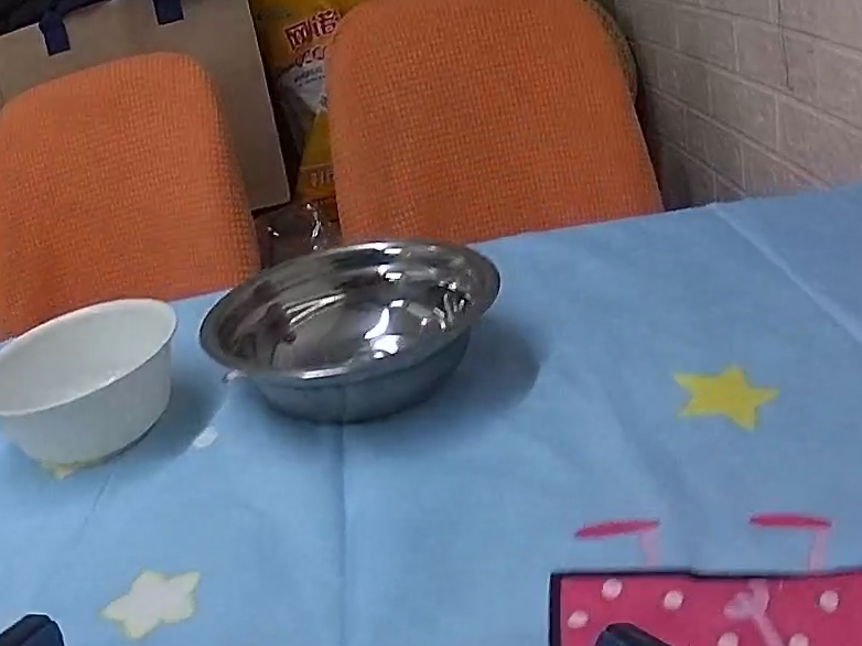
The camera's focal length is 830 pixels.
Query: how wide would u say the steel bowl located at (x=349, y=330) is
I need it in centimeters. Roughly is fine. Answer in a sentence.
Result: I'd say 13 cm.
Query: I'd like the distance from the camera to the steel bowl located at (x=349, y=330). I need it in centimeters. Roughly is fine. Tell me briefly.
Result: Around 43 cm.
